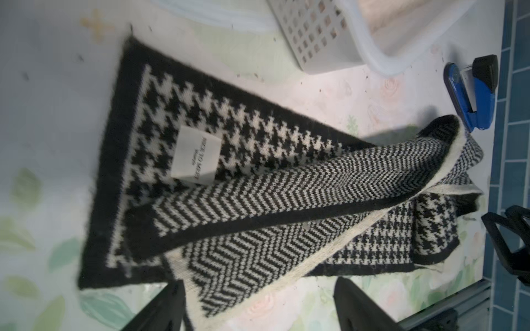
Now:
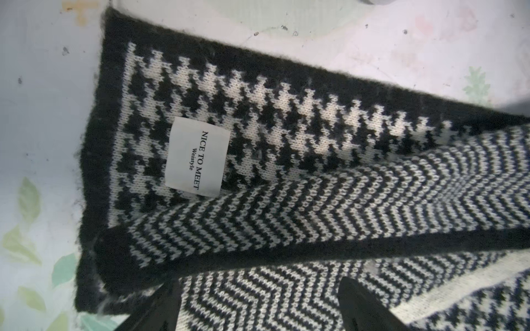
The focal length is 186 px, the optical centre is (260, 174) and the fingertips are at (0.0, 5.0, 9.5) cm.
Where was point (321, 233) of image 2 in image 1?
[279, 206]
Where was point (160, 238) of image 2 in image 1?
[177, 213]
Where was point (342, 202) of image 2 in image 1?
[292, 186]
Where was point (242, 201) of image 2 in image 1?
[235, 186]
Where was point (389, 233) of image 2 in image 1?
[314, 205]
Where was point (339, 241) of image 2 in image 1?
[289, 211]
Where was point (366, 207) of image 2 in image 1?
[303, 189]
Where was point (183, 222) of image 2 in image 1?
[195, 200]
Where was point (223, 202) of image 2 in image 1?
[222, 186]
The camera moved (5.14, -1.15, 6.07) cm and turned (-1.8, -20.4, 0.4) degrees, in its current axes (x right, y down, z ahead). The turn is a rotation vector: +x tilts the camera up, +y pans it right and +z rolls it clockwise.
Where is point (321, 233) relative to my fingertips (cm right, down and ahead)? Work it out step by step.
In image 1: (279, 206)
Lens distortion: small
Corrected for the turn = (279, 206) rotated by (1.8, 20.4, -0.4) degrees = (352, 203)
Shift in x = 352 - 321 = 31 px
Pixels from centre = 352 - 260 = 92 px
Depth = (focal length * move right - pixels from centre * move ahead) / shift = (186 * 5.14 - 92 * 6.07) / 31 = (956.04 - 558.44) / 31 = 397.6 / 31 = 12.8 cm
Right of the camera: about 4.3 cm
Down from the camera: about 3.8 cm
From the fingertips = (right, down, depth) - fingertips = (4.3, 3.8, 12.8) - (0.0, 5.0, 9.5) = (4.3, -1.2, 3.3) cm
Would the fingertips close on that exact spot? no
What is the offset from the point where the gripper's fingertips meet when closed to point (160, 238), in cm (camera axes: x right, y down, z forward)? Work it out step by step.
In image 1: (177, 213)
Lens distortion: small
Corrected for the turn = (177, 213) rotated by (1.8, 20.4, -0.4) degrees = (249, 204)
Shift in x = 249 - 160 = 89 px
Pixels from centre = 249 - 260 = -11 px
Depth = (focal length * move right - pixels from centre * move ahead) / shift = (186 * 5.14 - (-11) * 6.07) / 89 = (956.04 - (-66.77)) / 89 = 1022.81 / 89 = 11.5 cm
Right of the camera: about -6.2 cm
Down from the camera: about 3.7 cm
From the fingertips = (right, down, depth) - fingertips = (-6.2, 3.7, 11.5) - (0.0, 5.0, 9.5) = (-6.2, -1.3, 2.0) cm
Would the fingertips close on that exact spot? no
